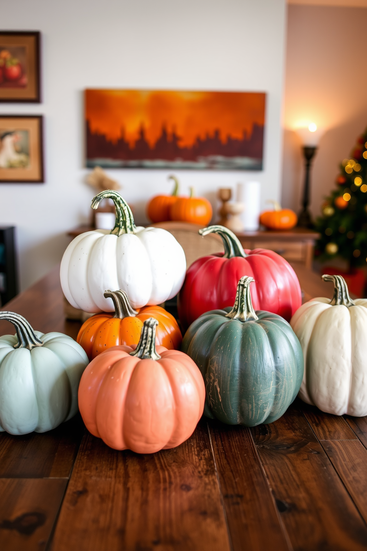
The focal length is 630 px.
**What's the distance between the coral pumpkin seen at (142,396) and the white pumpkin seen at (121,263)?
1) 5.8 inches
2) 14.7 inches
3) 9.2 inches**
3)

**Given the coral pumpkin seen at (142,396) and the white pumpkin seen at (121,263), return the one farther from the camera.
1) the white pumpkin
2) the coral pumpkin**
1)

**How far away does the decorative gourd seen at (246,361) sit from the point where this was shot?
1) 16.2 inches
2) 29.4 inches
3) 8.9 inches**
2)

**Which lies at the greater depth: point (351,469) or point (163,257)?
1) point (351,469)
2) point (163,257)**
2)

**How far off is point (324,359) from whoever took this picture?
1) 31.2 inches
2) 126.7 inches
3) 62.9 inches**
1)

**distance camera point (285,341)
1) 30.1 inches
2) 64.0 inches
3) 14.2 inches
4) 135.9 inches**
1)

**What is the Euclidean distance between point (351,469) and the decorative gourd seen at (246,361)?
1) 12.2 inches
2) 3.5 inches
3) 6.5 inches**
3)

